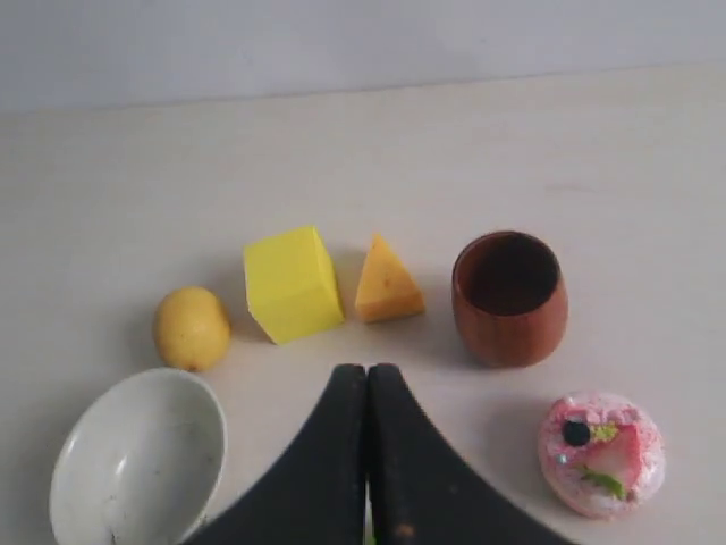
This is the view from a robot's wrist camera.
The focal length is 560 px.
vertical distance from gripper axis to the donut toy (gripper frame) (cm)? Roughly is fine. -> Approximately 14 centimeters down.
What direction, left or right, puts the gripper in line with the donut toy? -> Looks like right.
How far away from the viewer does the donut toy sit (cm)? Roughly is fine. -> Maybe 31 centimeters.
